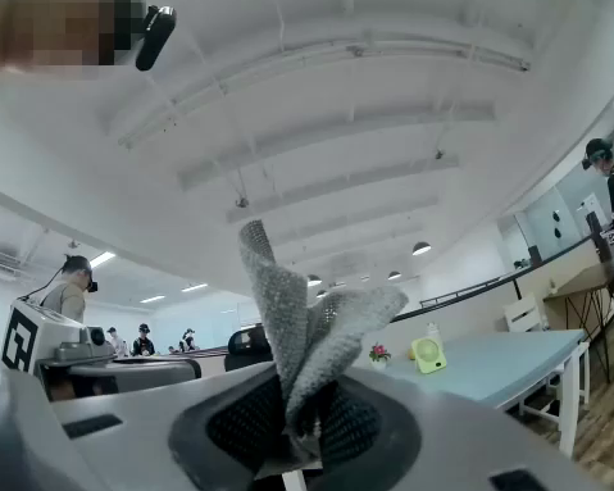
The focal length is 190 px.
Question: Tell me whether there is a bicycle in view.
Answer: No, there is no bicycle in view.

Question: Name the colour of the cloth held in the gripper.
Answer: The cloth is grey.

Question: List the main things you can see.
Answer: I can see a gripper holding a grey cloth, a table with a small potted plant and a green object on it, a white chair, several people wearing headsets, and hanging ceiling lamps.

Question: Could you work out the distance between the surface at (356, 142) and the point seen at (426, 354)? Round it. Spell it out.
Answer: three hundred nineteen centimetres

